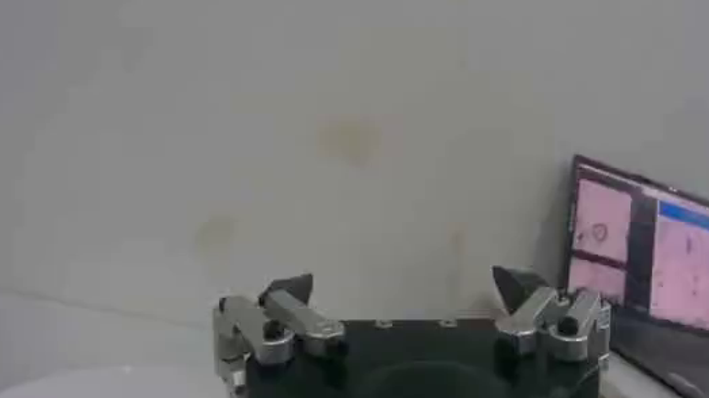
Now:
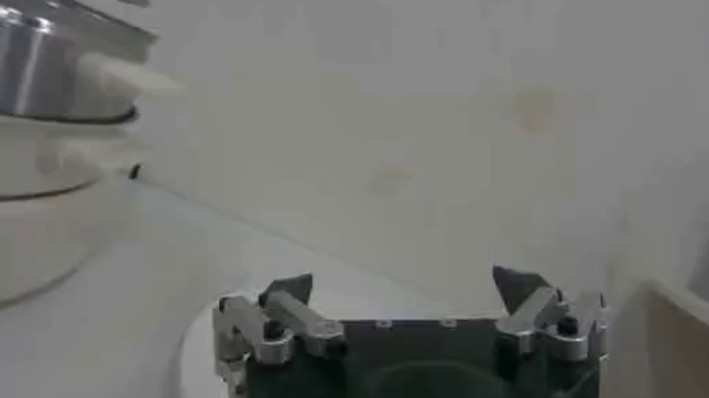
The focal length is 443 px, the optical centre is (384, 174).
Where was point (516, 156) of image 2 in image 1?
[342, 190]
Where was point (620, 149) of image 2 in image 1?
[442, 171]
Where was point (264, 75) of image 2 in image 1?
[51, 133]
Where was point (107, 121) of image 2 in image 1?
out of view
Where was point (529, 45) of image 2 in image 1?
[340, 79]
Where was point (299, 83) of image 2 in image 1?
[95, 138]
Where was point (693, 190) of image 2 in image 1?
[513, 201]
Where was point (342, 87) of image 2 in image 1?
[146, 138]
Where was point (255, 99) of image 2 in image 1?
[42, 161]
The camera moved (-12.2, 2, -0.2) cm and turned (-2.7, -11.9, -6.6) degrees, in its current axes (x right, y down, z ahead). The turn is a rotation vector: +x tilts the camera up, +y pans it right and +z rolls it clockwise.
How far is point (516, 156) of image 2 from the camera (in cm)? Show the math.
Match in image 1: (342, 190)
Lens distortion: small
With the camera's turn undone = (342, 190) rotated by (2.7, 11.9, 6.6) degrees = (434, 169)
Shift in x = 434 - 516 = -82 px
Pixels from centre = 434 - 384 = 50 px
Depth = (focal length · move right - pixels from centre · move ahead) / shift = (443 · (-12.2) - 50 · (-0.2)) / (-82) = (-5404.6 - (-10)) / (-82) = -5394.6 / (-82) = 65.8 cm
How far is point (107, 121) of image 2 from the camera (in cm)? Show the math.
Match in image 1: out of view, so can't triangulate
Depth ≈ 34.1 cm
